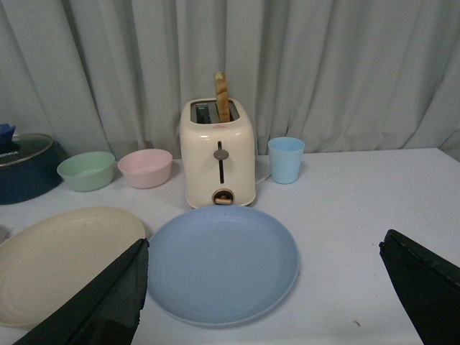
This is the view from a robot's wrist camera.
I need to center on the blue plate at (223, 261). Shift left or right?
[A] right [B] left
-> B
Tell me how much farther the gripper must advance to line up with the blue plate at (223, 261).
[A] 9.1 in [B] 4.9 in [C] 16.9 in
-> A
